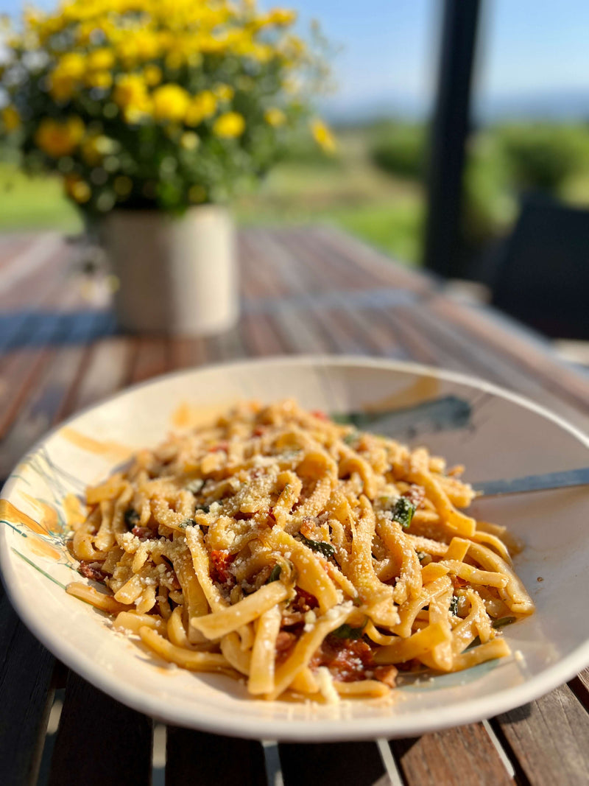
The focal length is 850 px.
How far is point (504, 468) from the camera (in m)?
0.595
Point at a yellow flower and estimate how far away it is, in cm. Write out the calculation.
Location: (59, 136)
Edges: (34, 142), (83, 130)
Span in pixels = √((83 - 34)² + (142 - 130)²) = 50 px
Physical span ≈ 4.6 cm
Distance from the camera = focal length · physical span / span in pixels = 850 · 4.6 / 50 = 78.2 cm
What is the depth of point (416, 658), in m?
0.470
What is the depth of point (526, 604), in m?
0.490
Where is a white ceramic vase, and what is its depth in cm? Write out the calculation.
Location: (174, 269)
Edges: (105, 218), (235, 318)
Span in pixels = √((235 - 105)² + (318 - 218)²) = 164 px
Physical span ≈ 17.3 cm
Distance from the camera = focal length · physical span / span in pixels = 850 · 17.3 / 164 = 89.7 cm
